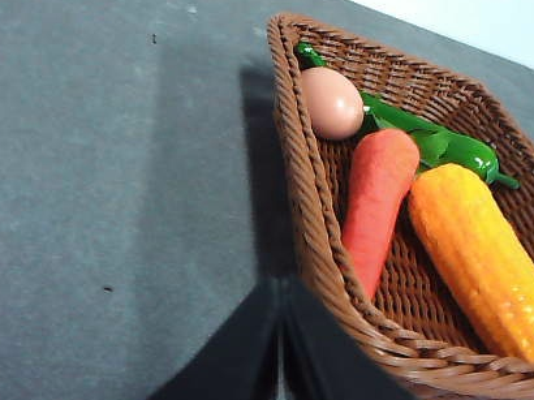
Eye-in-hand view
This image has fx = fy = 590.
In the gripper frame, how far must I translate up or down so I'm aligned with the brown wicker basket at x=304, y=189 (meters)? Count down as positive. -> 0.039
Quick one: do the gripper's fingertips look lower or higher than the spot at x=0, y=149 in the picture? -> Lower.
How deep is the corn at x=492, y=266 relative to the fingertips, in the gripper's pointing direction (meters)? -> 0.155
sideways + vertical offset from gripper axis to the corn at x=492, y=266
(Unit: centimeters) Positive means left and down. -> (-10.6, 8.9)
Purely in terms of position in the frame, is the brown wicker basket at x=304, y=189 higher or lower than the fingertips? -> Higher.
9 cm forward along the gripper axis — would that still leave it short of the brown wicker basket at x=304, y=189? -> Yep.
